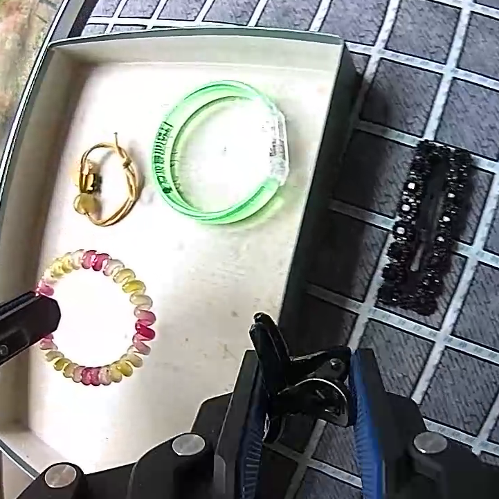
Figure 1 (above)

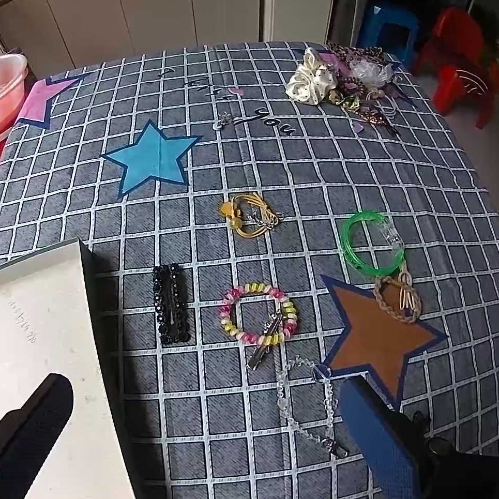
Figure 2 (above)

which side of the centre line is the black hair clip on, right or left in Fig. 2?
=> Left
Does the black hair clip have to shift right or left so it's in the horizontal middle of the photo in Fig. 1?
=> Left
